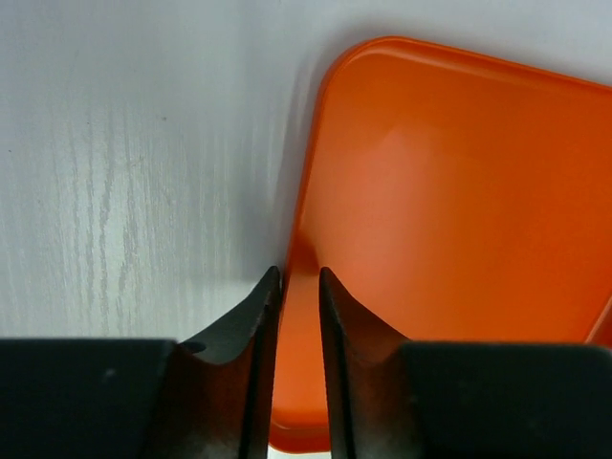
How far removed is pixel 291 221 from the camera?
0.145m

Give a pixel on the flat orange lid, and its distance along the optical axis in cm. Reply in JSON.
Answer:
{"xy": [449, 191], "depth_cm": 15.2}

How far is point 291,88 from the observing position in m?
0.125

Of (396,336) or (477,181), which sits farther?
(477,181)

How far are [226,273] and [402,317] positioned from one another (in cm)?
8.4

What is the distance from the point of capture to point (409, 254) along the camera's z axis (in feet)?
0.530

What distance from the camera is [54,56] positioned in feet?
0.355

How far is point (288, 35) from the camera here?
0.389ft

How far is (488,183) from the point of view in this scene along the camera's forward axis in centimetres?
15.4

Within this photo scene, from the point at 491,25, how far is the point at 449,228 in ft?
0.252

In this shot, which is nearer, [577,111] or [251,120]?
[251,120]

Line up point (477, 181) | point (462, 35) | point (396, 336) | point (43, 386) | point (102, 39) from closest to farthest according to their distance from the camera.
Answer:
point (43, 386) < point (396, 336) < point (102, 39) < point (462, 35) < point (477, 181)

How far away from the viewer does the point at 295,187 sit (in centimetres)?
14.0

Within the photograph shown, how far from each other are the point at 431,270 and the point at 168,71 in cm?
12.9

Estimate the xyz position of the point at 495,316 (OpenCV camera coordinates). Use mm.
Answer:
(94, 43, 186)

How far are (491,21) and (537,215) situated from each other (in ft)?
0.279

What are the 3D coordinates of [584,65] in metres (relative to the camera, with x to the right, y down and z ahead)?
(0.107, -0.064, 0.143)

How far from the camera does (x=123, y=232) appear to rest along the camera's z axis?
133 millimetres
